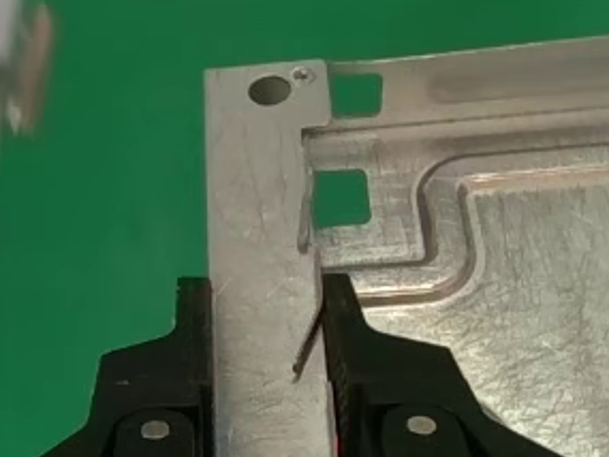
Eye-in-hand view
Question: Report the depth value at the surface at [240, 225]. I need it in millimetres.
Answer: Somewhere near 175 millimetres.

Question: quick q: the surface at [39, 169] under 200 millimetres from the cam? Reply YES or NO.
Answer: NO

Question: What's the depth of the surface at [150, 381] in this frame? I need it in millimetres.
Answer: Its depth is about 131 millimetres.

Question: How far is the surface at [163, 383] from me, looking through this camera? I need it in millimetres.
Answer: Roughly 131 millimetres.

Question: Tell me the distance from the viewpoint to the surface at [48, 112]. I need it in millimetres.
Answer: Somewhere near 432 millimetres.

Question: Estimate the true distance between the surface at [240, 225] and the surface at [39, 169]. I need it in millimetres.
Answer: Just about 265 millimetres.

Question: Are the camera and the surface at [317, 39] separated by more than 200 millimetres? Reply YES or NO.
Answer: YES

